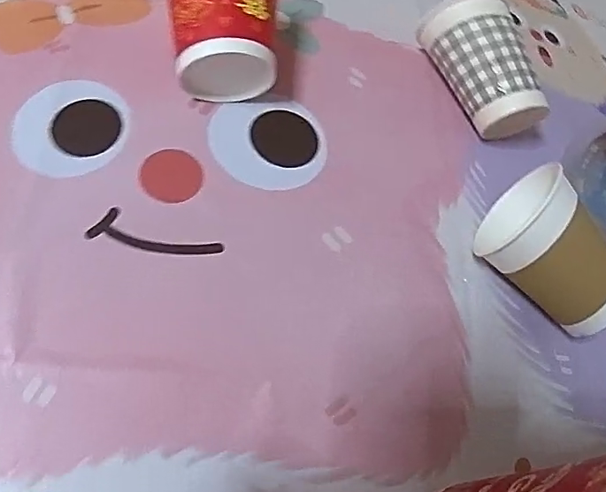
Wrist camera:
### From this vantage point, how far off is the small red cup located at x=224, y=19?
about 11.4 inches

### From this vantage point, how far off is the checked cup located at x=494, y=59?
about 13.6 inches

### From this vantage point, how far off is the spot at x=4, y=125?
about 11.6 inches

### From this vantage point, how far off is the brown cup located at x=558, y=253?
about 11.4 inches

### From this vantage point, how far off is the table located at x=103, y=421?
about 9.6 inches

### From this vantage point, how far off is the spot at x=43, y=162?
about 11.5 inches

